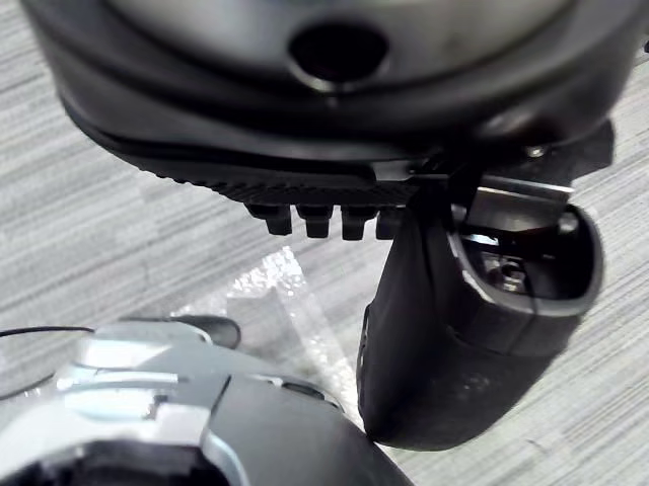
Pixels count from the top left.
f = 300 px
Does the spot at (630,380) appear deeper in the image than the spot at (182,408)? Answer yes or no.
yes
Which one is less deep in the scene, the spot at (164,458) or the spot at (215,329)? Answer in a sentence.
It looks like the spot at (164,458) is nearer.
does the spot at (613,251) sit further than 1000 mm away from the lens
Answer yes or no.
no
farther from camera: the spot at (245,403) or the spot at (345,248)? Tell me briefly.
The spot at (345,248).
